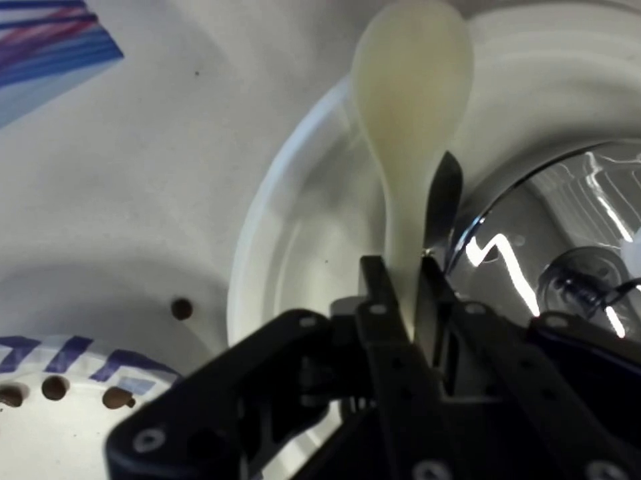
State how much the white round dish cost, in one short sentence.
The photo can't show what the dish cost.

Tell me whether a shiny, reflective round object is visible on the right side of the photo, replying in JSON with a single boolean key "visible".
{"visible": true}

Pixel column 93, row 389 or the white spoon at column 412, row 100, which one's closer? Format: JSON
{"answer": "white spoon at column 412, row 100"}

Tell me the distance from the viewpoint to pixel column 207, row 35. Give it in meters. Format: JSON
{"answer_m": 0.158}

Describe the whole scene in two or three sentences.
A black gripper holds a pale spoon over a white round dish, with a shiny, reflective round object on the right. Part of a white item with a purple-striped rim and dark round spots shows at the lower left, near a small dark round piece on the pale surface. Something with blue and reddish stripes pokes in at the top left corner.

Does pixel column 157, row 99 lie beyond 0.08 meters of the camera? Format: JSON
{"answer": true}

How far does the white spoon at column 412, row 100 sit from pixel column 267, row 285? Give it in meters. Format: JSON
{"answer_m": 0.076}

